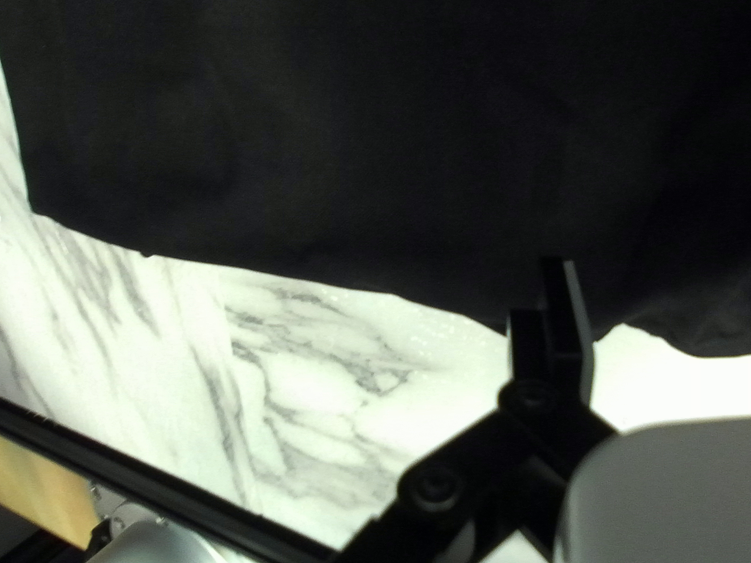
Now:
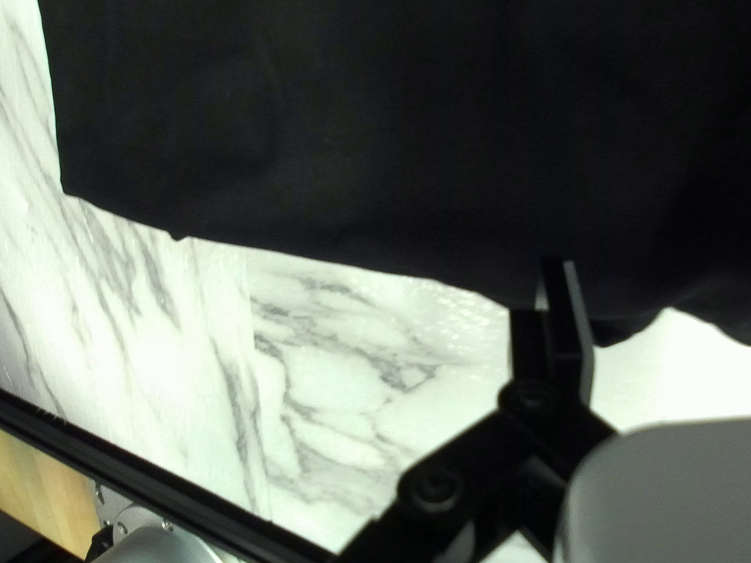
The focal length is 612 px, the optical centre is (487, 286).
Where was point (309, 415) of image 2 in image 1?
[290, 416]
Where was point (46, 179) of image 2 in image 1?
[15, 193]
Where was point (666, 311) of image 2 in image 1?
[618, 328]
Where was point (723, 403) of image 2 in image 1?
[678, 405]
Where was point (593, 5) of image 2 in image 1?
[533, 34]
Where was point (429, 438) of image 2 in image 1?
[406, 438]
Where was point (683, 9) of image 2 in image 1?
[620, 39]
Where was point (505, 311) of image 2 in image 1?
[471, 320]
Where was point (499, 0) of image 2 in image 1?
[442, 28]
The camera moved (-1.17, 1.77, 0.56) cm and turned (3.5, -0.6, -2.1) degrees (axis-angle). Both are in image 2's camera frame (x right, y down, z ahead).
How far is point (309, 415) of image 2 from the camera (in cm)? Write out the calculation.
Match in image 1: (290, 416)
Lens distortion: small
Without the rotation = (290, 416) rotated by (-3.5, 0.6, 2.1) degrees = (289, 448)
Disparity in y = 448 - 415 = 33 px
Pixels from centre = 448 - 286 = 162 px
Depth = (focal length * move down - pixels from centre * move ahead) / disparity = (612 * 1.77 - 162 * 0.56) / 33 = (1083.24 - 90.72) / 33 = 992.52 / 33 = 30.1 cm
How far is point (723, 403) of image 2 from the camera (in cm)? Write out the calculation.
Match in image 1: (678, 405)
Lens distortion: small
Without the rotation = (678, 405) rotated by (-3.5, 0.6, 2.1) degrees = (683, 452)
Disparity in y = 452 - 403 = 49 px
Pixels from centre = 452 - 286 = 166 px
Depth = (focal length * move down - pixels from centre * move ahead) / disparity = (612 * 1.77 - 166 * 0.56) / 49 = (1083.24 - 92.96) / 49 = 990.28 / 49 = 20.2 cm
